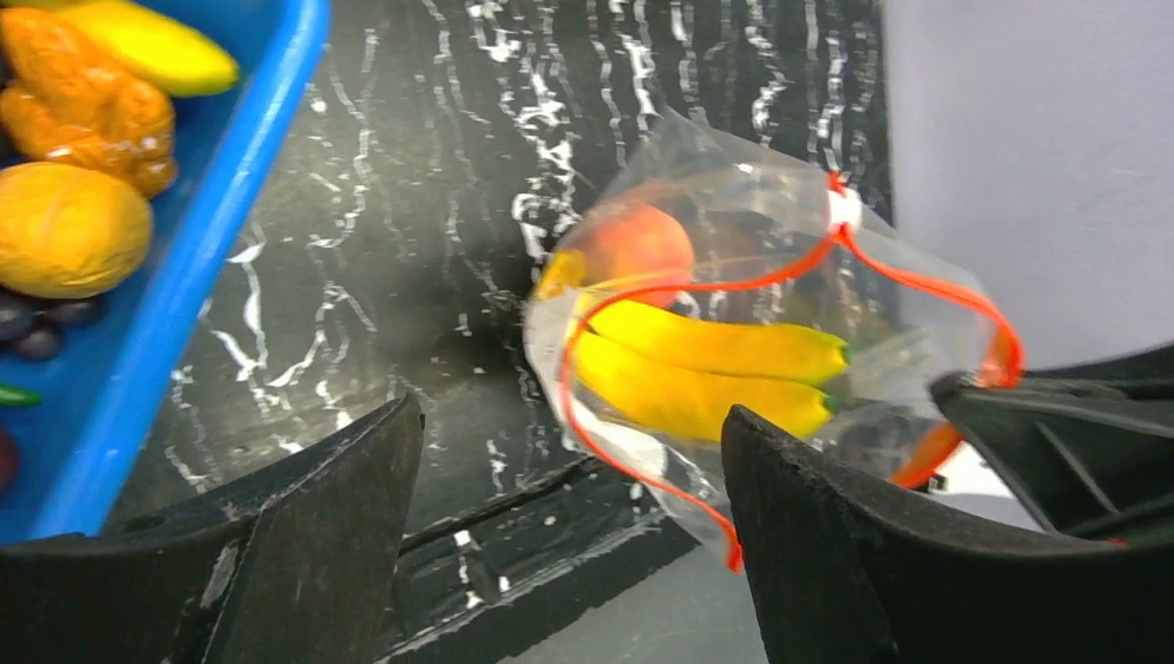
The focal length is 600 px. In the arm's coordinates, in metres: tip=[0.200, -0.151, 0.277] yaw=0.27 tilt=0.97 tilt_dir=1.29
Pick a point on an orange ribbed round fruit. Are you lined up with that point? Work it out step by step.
Orange ribbed round fruit: at (75, 215)
Going straight down, the gripper lands at: (308, 336)
Error right in the picture ≈ -0.103 m
Error up in the picture ≈ 0.061 m
Picture right, in the arm's axes = (cos(yaw), sin(yaw)) = (cos(0.27), sin(0.27)) = (0.964, 0.267)
Picture up, in the arm's axes = (-sin(yaw), cos(yaw)) = (-0.267, 0.964)
Move = error right · picture right + error up · picture up = -0.103 · (0.964, 0.267) + 0.061 · (-0.267, 0.964) = (-0.116, 0.031) m
Target = tip + move = (0.200, -0.151) + (-0.116, 0.031) = (0.084, -0.120) m
Distance to move = √((-0.116)² + 0.031²) = 0.120 m
Lined up (within 0.02 m)? 0.120 ≥ 0.02, so no
